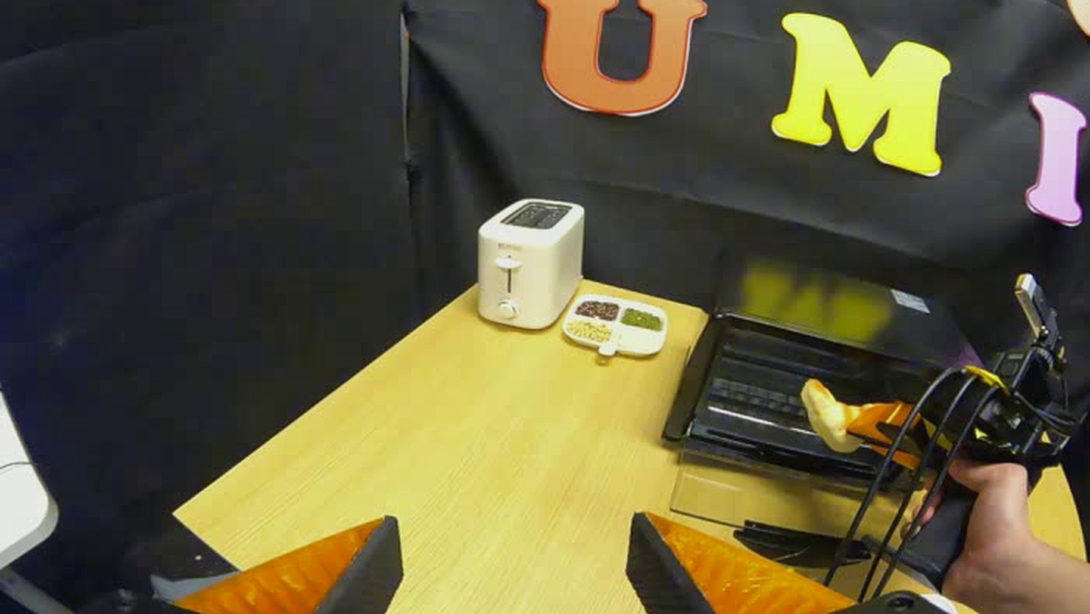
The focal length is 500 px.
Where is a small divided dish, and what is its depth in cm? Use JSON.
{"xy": [614, 326], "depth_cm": 77.9}
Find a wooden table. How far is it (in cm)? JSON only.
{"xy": [474, 477], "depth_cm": 48.2}
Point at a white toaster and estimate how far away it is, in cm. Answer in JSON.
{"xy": [528, 262], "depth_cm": 70.4}
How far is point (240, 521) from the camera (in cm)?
37.3
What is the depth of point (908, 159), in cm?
73.0
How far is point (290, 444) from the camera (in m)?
0.475
